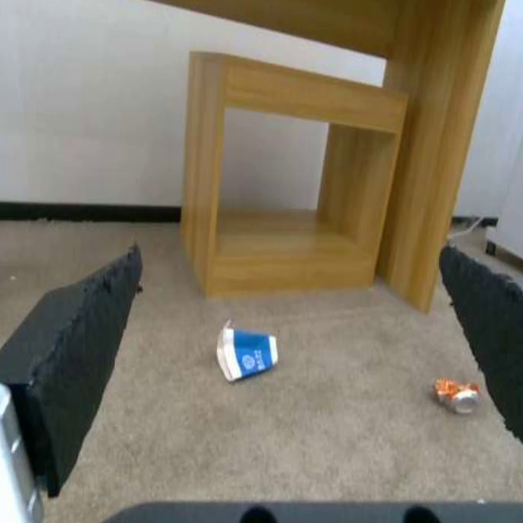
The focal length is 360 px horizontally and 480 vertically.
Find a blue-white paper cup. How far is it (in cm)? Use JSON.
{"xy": [248, 354], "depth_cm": 75.7}
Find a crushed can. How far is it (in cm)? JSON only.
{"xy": [457, 395], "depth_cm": 75.1}
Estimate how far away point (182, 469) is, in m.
0.571
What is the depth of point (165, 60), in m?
1.232
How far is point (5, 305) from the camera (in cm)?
82.9
